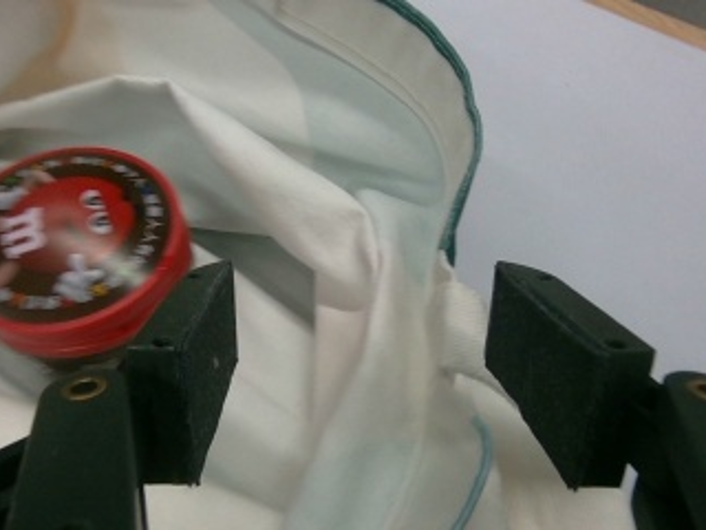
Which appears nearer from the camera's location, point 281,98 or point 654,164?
point 281,98

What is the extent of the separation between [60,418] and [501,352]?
0.076 m

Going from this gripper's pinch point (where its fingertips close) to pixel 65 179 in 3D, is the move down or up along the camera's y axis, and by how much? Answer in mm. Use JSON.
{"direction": "up", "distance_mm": 31}

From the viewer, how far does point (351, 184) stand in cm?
19.4

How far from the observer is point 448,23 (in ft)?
1.130

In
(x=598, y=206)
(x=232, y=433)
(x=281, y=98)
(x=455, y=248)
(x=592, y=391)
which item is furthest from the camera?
(x=598, y=206)

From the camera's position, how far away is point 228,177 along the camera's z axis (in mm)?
189

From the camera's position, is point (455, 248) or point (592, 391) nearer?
point (592, 391)

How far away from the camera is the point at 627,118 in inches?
12.31

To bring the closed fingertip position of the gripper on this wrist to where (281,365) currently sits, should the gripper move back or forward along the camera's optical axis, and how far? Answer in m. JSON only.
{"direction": "forward", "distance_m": 0.075}

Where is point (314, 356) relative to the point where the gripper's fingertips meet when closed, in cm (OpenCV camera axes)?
(-1.6, 2.8, 6.9)

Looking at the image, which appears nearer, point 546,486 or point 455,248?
point 546,486

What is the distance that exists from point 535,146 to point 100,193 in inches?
9.42

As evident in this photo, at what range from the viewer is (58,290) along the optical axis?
11.7cm

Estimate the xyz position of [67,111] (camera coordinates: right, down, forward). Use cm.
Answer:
(-12.1, -6.5, 19.5)

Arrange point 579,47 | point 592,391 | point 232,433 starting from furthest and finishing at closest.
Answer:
point 579,47 → point 232,433 → point 592,391

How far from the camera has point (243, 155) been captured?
17.1cm

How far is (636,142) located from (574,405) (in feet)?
0.928

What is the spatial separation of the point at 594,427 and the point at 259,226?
6.08 inches

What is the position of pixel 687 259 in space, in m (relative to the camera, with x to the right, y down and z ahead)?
(0.171, -0.003, 0.256)

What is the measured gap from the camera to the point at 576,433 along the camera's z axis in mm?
74

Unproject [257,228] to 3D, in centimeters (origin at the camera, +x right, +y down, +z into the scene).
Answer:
(-4.1, -1.5, 20.1)

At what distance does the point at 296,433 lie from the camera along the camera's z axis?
0.174 meters

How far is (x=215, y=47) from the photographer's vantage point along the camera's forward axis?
0.198m

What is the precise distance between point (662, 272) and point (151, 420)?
258mm

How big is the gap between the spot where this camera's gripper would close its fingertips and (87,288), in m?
0.070

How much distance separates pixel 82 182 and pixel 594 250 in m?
0.232
